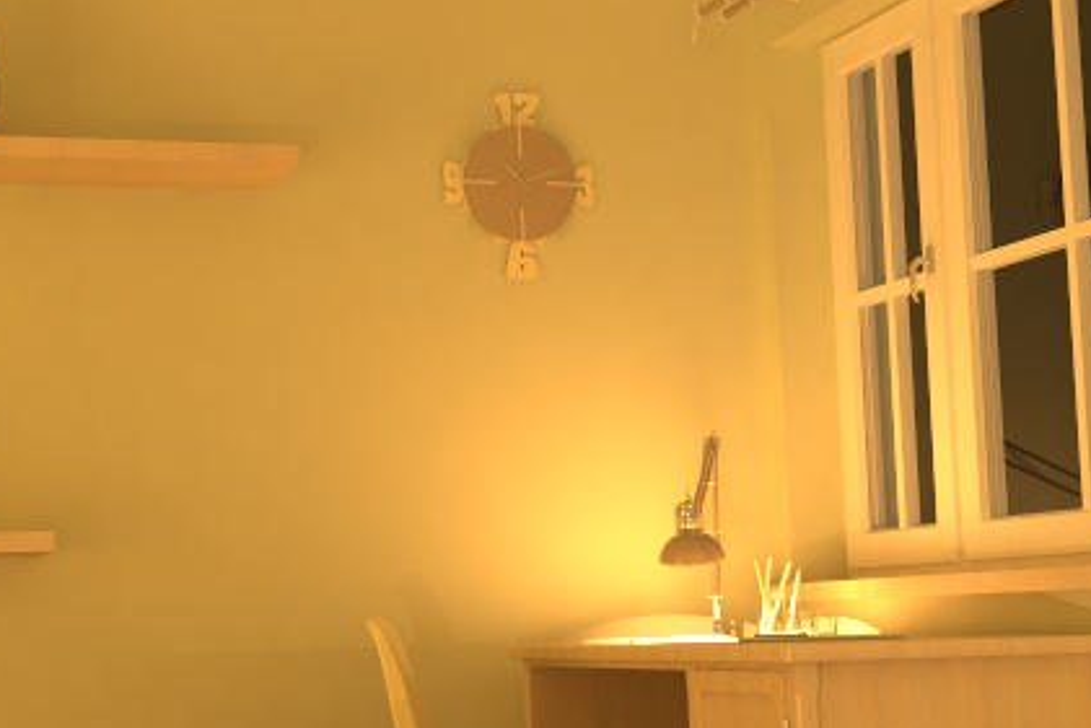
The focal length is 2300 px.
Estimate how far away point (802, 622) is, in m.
4.91
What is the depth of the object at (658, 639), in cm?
490.6
